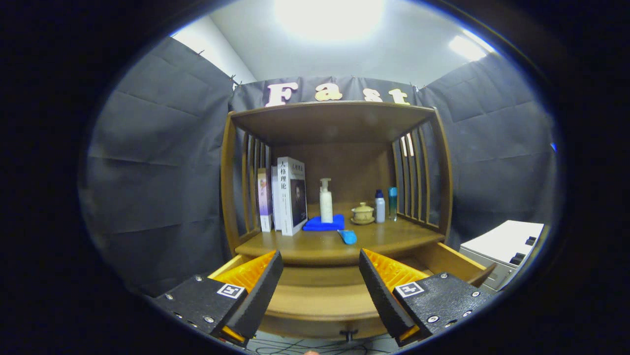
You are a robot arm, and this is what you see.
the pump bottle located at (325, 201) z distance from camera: 559 mm
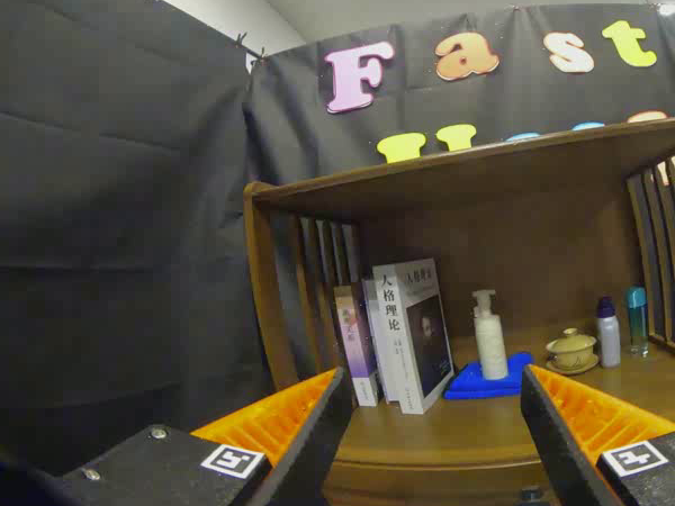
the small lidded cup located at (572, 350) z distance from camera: 463 mm
